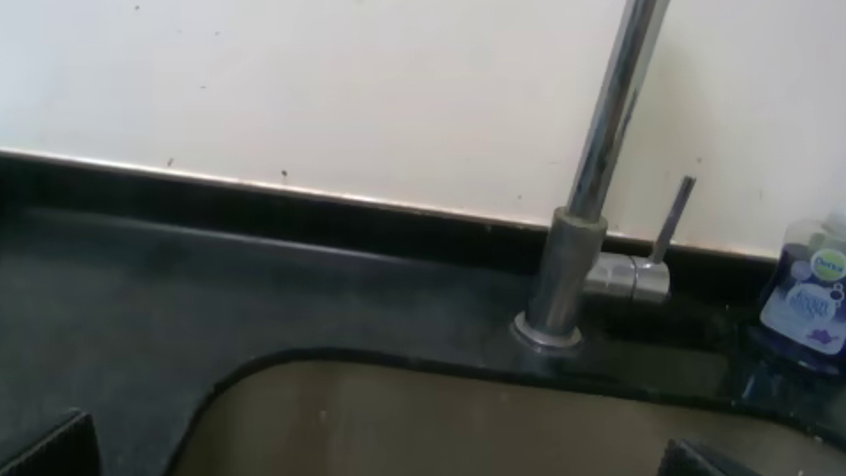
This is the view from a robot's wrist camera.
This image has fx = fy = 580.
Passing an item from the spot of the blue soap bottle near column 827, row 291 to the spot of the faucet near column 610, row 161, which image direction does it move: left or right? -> Left
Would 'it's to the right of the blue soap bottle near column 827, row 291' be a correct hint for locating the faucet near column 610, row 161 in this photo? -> No
